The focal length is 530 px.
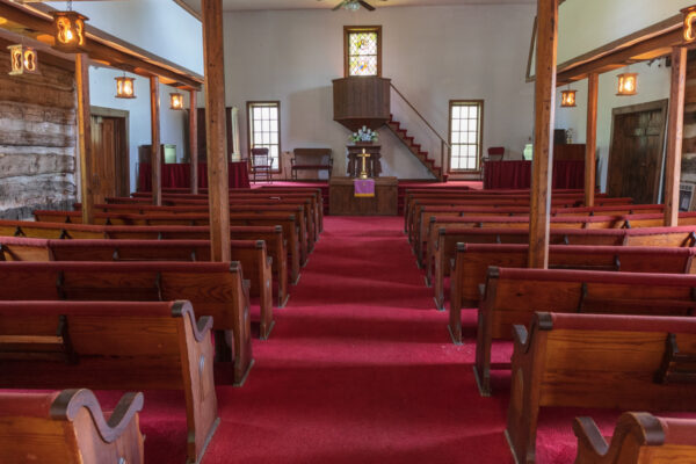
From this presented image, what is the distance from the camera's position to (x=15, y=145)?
7.19 m

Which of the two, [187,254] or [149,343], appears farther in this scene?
[187,254]

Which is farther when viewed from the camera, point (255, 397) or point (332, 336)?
point (332, 336)

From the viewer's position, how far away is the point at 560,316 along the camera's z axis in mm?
2012

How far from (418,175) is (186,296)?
1203 centimetres

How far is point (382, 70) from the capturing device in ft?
46.4

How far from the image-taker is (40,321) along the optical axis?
220 centimetres

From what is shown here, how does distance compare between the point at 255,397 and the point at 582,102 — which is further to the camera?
the point at 582,102

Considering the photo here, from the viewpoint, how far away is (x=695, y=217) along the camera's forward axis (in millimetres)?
5887

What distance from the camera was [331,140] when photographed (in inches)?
571

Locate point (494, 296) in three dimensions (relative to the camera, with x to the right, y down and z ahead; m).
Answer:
(0.79, 0.35, 2.86)

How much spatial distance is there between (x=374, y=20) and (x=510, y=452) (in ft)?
43.9

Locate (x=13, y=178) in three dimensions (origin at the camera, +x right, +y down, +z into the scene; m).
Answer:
(-4.54, -0.73, 7.16)

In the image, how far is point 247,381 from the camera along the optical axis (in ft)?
10.0

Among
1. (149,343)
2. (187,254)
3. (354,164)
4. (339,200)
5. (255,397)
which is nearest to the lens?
(149,343)

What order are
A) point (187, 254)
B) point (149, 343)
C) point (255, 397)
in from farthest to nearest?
point (187, 254), point (255, 397), point (149, 343)

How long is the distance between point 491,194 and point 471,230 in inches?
147

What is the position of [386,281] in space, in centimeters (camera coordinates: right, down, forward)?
(39, 49, 527)

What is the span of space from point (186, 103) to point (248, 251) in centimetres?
1156

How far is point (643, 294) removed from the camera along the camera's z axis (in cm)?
279

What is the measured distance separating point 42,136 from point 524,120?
1133 centimetres

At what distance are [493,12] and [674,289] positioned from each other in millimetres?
12781

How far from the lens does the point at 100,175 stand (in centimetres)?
978
